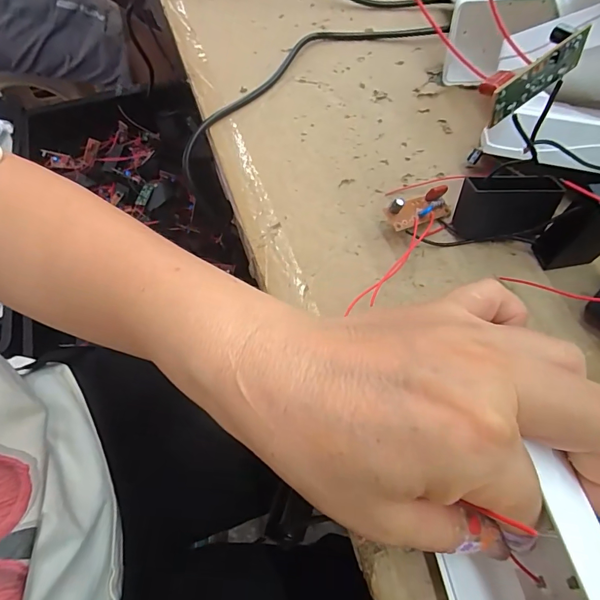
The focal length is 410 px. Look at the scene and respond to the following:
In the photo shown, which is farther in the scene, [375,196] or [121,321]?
[375,196]

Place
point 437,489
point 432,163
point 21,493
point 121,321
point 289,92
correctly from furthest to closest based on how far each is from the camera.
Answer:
point 289,92, point 432,163, point 21,493, point 121,321, point 437,489

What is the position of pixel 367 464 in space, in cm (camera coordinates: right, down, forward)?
(1.8, 4.5, 11.1)

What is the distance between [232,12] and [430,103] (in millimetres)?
197

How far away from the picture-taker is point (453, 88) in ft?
0.985

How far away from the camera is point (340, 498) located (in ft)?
0.395

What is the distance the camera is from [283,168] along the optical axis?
0.266 m

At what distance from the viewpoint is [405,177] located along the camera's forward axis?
26.1 centimetres

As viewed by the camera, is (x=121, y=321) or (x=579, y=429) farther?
(x=121, y=321)

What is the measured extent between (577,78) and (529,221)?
0.296 ft

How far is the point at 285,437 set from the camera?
12.2cm

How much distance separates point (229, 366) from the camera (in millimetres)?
136

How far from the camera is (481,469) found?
4.12 inches

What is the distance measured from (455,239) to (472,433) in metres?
0.158

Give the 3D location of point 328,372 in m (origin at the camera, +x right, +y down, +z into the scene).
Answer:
(0.009, 0.022, 0.125)

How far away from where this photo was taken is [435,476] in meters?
0.106

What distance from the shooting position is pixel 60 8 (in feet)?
2.476

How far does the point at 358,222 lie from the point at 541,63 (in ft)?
0.388

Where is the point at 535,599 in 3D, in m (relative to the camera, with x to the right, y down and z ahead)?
(0.085, 0.108, 0.147)

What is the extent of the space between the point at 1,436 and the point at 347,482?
0.218 meters

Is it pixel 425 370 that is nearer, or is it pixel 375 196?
pixel 425 370

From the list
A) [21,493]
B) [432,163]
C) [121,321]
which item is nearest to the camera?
[121,321]

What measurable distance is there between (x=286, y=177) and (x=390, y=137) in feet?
0.265
